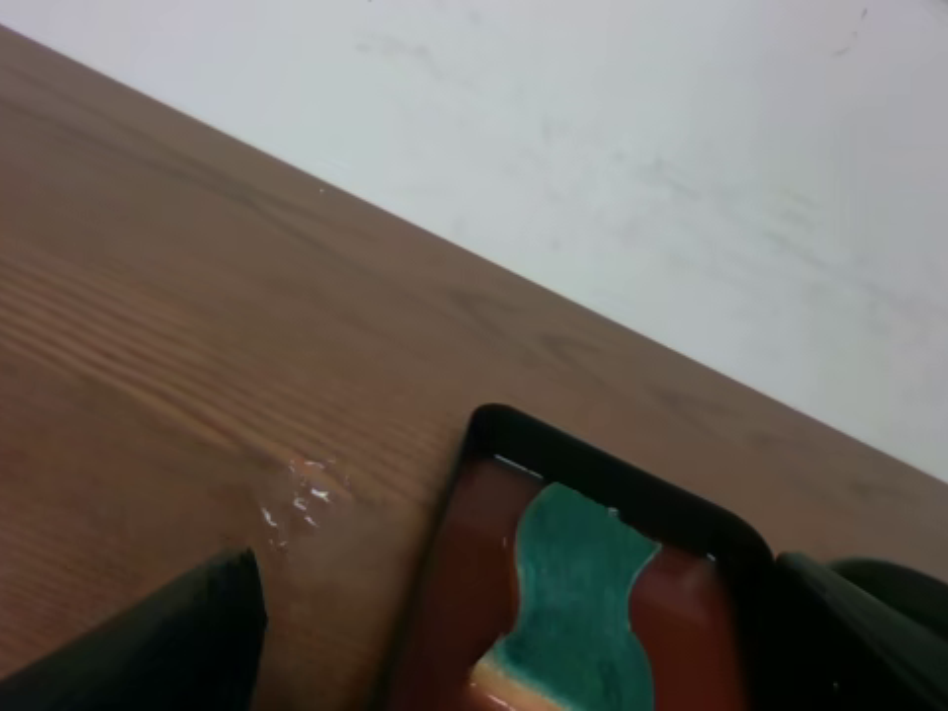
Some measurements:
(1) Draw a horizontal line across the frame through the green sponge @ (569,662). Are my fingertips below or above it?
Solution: Above.
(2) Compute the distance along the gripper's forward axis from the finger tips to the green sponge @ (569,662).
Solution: 4.5 inches.
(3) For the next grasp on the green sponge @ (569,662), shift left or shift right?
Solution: Right.
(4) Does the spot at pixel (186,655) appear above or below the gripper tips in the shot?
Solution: Below.
